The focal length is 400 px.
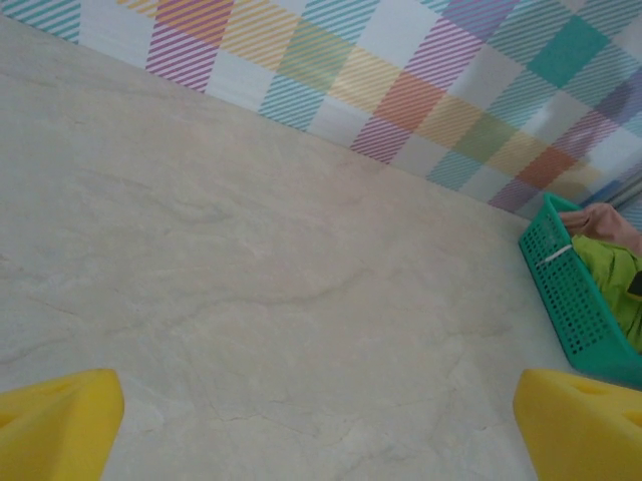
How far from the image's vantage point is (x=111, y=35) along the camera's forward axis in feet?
1.745

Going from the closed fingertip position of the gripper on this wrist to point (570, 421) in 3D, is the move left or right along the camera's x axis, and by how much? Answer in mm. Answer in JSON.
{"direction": "right", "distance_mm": 48}

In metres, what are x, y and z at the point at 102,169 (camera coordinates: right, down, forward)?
(-0.237, -0.080, 0.435)

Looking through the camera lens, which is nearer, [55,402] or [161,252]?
[55,402]

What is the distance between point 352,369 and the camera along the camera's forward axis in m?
0.435

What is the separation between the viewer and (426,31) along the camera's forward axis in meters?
0.560

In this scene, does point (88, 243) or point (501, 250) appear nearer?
point (88, 243)

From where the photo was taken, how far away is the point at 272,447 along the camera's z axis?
34.7cm

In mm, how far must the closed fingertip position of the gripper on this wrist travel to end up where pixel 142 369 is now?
294

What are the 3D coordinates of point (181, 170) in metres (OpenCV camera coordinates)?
(-0.167, -0.089, 0.489)

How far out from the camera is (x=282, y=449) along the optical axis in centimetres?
35.0

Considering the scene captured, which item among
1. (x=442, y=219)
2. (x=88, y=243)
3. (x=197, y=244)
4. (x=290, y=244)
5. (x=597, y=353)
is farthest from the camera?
(x=442, y=219)

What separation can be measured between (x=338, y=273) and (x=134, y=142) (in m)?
0.301

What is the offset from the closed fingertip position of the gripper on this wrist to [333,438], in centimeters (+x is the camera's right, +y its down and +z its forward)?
(1.7, 15.5, 28.5)

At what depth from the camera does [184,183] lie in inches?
18.87

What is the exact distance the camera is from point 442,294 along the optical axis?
23.25 inches

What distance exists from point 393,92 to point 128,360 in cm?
53.5

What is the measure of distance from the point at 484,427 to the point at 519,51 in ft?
1.769

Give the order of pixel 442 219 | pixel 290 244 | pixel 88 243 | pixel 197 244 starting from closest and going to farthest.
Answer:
pixel 88 243 < pixel 197 244 < pixel 290 244 < pixel 442 219

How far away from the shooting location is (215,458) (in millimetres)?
321

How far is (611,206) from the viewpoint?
0.782 m

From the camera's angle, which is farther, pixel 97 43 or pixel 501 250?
pixel 501 250

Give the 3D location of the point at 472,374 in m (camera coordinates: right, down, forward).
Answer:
(0.209, 0.176, 0.519)

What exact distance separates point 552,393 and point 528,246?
0.790 m

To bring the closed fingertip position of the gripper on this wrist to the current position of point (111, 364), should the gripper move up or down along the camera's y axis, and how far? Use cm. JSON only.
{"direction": "down", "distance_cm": 6.7}

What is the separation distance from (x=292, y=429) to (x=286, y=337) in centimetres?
9.2

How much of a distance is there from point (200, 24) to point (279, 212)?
0.914ft
